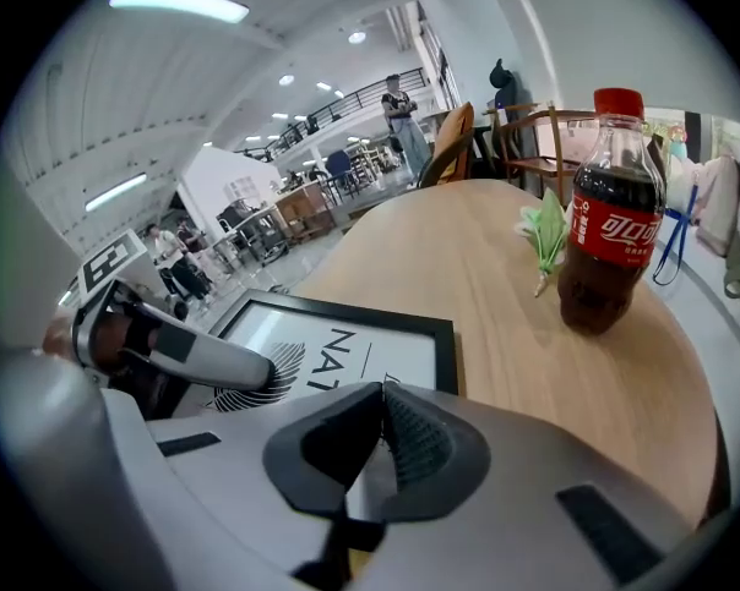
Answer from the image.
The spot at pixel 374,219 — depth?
Maybe 549 millimetres.
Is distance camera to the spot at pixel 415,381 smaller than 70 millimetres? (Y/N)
N.
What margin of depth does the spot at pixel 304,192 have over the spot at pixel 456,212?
It's 1937 millimetres farther away.
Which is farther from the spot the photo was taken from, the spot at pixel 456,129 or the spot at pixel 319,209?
I'd go with the spot at pixel 319,209.
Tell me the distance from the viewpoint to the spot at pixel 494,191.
Maybe 406 millimetres.
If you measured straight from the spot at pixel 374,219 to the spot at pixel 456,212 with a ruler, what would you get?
Looks like 261 millimetres.
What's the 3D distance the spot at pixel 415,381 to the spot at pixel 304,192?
It comes to 2795 millimetres.
